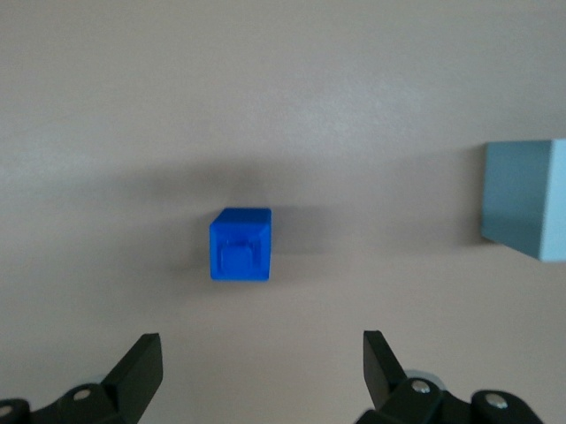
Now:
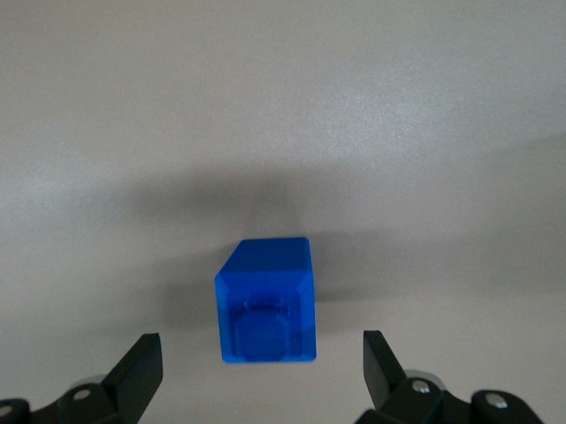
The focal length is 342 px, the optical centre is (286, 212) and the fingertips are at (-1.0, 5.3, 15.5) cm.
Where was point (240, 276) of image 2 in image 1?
[225, 225]
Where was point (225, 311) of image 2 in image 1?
[214, 246]
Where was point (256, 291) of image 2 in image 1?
[234, 234]
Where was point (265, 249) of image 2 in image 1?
[241, 213]
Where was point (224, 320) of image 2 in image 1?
[213, 251]
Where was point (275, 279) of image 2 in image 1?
[246, 228]
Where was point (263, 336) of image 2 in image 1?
[237, 260]
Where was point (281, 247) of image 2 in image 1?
[252, 213]
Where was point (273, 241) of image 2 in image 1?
[247, 209]
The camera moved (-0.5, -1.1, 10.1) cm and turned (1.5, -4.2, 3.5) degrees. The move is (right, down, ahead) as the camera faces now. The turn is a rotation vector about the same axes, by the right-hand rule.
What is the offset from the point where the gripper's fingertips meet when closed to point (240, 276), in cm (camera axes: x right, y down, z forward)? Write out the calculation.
In image 1: (225, 225)
Lens distortion: small
With the camera's turn undone = (225, 225) rotated by (-1.5, 4.2, -3.5) degrees = (252, 237)
Parallax in y = 237 - 276 = -39 px
Pixels from centre = 237 - 212 = 25 px
Depth = (focal length × move down - pixels from centre × move ahead) / parallax = (342 × (-1.1) - 25 × 10.1) / (-39) = (-376.2 - 252.5) / (-39) = -628.7 / (-39) = 16.1 cm
Right of the camera = (x - centre x) × depth / focal length = (240 - 286) × 16.1 / 342 = -2.2 cm
Down from the camera = (y - centre y) × depth / focal length = (276 - 212) × 16.1 / 342 = 3.0 cm
From the fingertips = (right, down, depth) - fingertips = (-2.2, 3.0, 16.1) - (-1.0, 5.3, 15.5) = (-1.2, -2.3, 0.6) cm
Is that point where the fingertips would close? no
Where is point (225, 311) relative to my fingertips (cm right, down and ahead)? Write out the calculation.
In image 1: (214, 246)
Lens distortion: small
With the camera's turn undone = (214, 246) rotated by (-1.5, 4.2, -3.5) degrees = (242, 258)
Parallax in y = 258 - 311 = -53 px
Pixels from centre = 258 - 212 = 46 px
Depth = (focal length × move down - pixels from centre × move ahead) / parallax = (342 × (-1.1) - 46 × 10.1) / (-53) = (-376.2 - 464.6) / (-53) = -840.8 / (-53) = 15.9 cm
Right of the camera = (x - centre x) × depth / focal length = (225 - 286) × 15.9 / 342 = -2.8 cm
Down from the camera = (y - centre y) × depth / focal length = (311 - 212) × 15.9 / 342 = 4.6 cm
From the fingertips = (right, down, depth) - fingertips = (-2.8, 4.6, 15.9) - (-1.0, 5.3, 15.5) = (-1.8, -0.7, 0.4) cm
Is that point where the fingertips would close? yes
